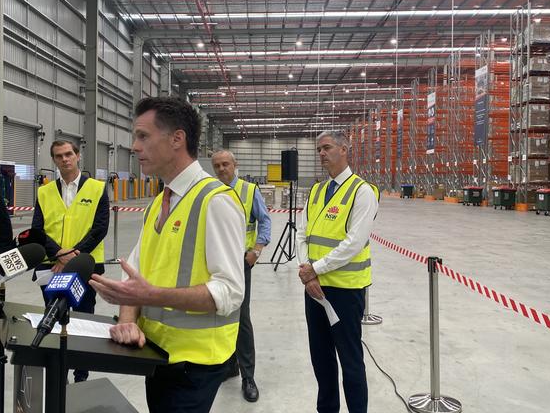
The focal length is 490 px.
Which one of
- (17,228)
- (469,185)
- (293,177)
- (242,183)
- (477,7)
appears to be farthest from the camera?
(469,185)

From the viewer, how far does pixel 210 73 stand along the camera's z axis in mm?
35752

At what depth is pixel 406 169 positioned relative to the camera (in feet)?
119

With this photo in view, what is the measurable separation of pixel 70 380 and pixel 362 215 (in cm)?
258

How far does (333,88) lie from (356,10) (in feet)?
52.9

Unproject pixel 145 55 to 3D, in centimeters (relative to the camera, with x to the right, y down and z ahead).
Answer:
(-776, -905, 2921)

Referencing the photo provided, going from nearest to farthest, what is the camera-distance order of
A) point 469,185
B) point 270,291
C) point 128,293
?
point 128,293 < point 270,291 < point 469,185

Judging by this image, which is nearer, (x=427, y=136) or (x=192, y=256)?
(x=192, y=256)

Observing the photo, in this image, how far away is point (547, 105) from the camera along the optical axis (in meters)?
20.4

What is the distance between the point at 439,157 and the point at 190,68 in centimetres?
1690

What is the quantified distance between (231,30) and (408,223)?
45.9 ft

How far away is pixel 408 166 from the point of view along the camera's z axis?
36099 mm

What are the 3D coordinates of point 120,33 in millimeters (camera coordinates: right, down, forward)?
(-7753, -8680, 24388)

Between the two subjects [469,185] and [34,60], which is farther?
[469,185]

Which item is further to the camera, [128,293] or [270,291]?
[270,291]

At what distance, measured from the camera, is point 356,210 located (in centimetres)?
301

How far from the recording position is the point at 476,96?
2398 cm

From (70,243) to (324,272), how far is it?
196cm

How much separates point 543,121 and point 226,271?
22.0m

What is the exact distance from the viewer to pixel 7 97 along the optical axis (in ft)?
48.0

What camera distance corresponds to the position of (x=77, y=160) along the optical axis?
150 inches

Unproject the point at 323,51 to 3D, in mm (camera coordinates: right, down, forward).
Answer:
(2894, -9265, 29414)

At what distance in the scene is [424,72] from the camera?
117 feet
